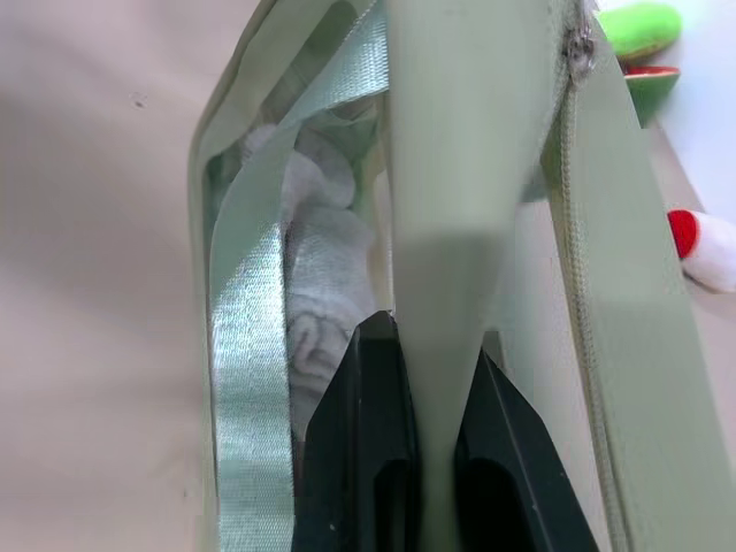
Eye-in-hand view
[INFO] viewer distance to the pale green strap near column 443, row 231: 6.9 centimetres.
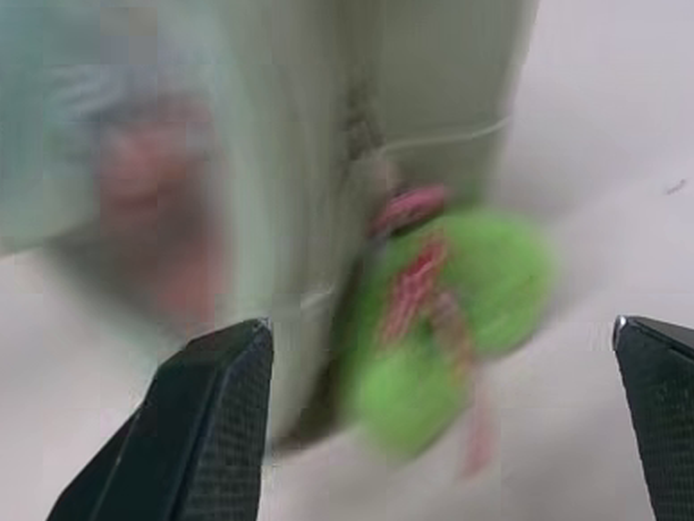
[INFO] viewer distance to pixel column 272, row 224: 14.2 centimetres.
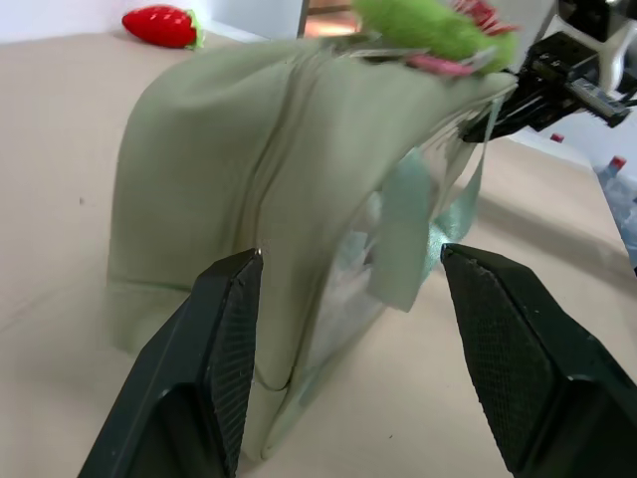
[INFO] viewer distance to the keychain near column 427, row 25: 14.4 centimetres.
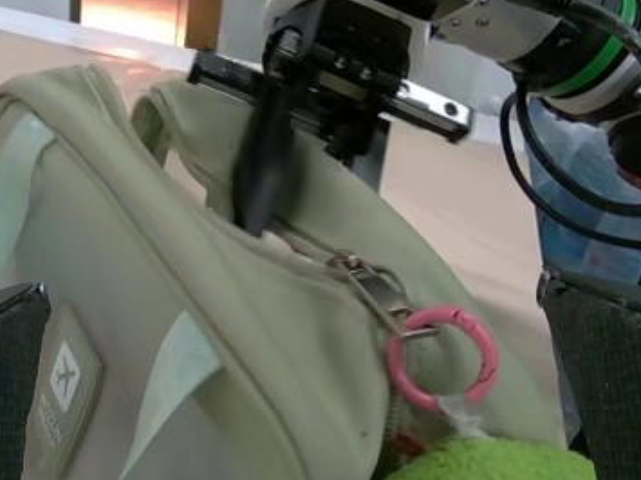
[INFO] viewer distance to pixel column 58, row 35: 79.4 centimetres.
